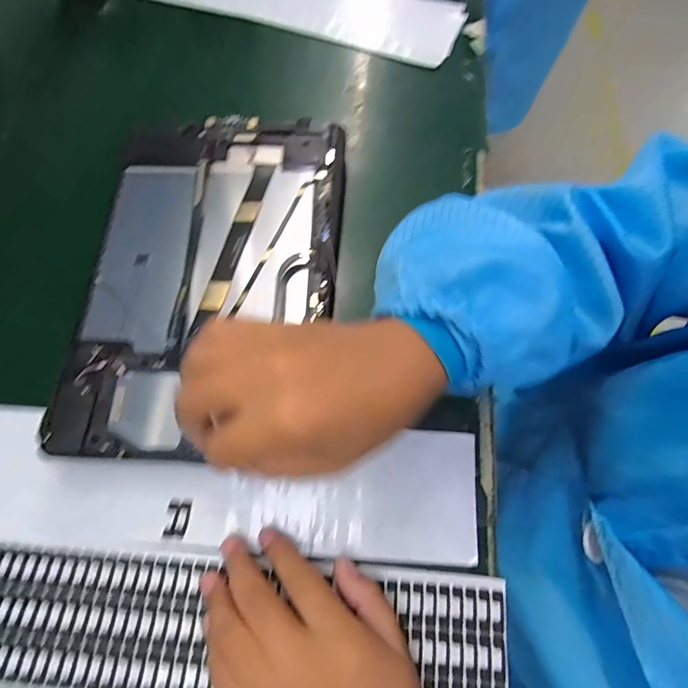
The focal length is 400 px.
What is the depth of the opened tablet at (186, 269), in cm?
25.3
